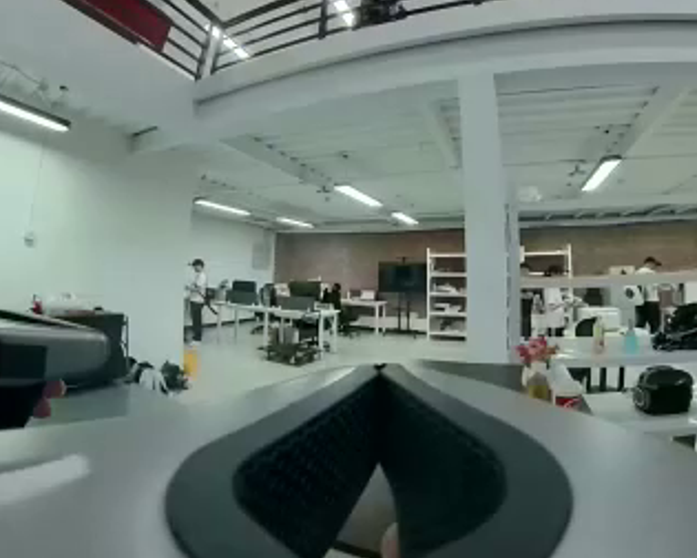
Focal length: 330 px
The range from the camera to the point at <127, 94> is 2.21 meters.
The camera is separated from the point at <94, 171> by 3.00 meters.
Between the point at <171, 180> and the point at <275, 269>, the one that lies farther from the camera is the point at <275, 269>.
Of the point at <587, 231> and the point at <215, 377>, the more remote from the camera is the point at <587, 231>.
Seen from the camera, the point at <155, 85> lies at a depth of 2.28 meters.
